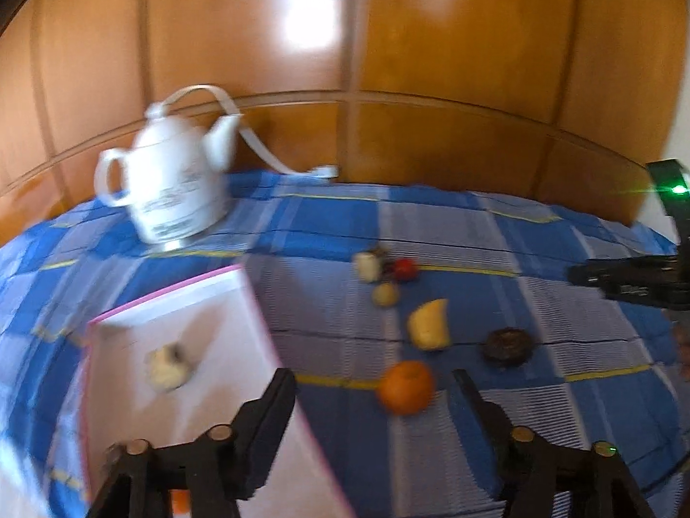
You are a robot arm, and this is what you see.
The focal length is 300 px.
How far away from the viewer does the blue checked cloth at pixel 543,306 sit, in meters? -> Maybe 0.322 meters.
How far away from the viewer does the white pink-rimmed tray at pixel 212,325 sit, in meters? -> Maybe 0.260 meters.
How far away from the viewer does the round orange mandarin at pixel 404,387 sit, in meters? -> Maybe 0.205 meters.
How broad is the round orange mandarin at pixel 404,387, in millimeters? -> About 43 millimeters, judging by the image.
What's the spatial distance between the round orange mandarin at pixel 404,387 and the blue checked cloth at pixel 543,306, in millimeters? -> That's roughly 227 millimeters.
